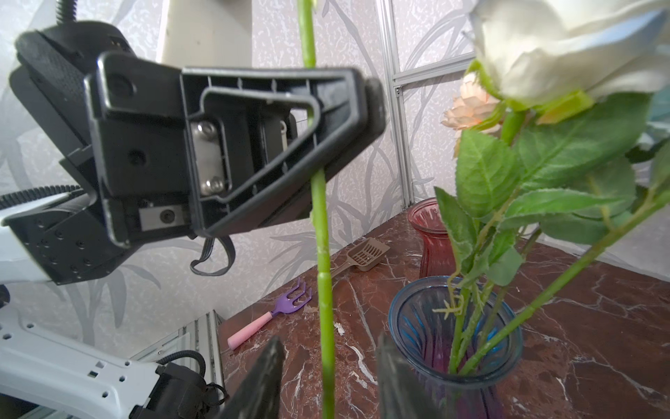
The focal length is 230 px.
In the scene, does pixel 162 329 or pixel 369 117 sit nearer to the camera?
pixel 369 117

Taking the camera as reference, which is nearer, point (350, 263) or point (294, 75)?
point (294, 75)

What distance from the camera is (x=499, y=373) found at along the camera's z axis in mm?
165

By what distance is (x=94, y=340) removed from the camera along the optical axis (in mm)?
544

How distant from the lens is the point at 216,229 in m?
0.097

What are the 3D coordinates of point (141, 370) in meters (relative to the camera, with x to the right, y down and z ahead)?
(-0.239, 0.193, 0.305)

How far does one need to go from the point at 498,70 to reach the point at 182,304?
74.0 centimetres

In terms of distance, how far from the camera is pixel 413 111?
733 mm

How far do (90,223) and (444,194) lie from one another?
0.735ft

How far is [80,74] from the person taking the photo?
132 millimetres

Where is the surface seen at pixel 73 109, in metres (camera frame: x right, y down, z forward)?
(-0.151, -0.057, 0.141)

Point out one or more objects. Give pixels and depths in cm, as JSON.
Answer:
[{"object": "vase", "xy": [395, 326], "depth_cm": 21.4}]

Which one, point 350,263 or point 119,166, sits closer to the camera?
point 119,166

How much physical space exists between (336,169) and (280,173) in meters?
0.020

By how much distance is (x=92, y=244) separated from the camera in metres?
0.162

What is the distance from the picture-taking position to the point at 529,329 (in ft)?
1.276

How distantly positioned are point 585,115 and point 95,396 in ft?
1.559

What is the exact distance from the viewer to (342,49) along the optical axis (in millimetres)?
651
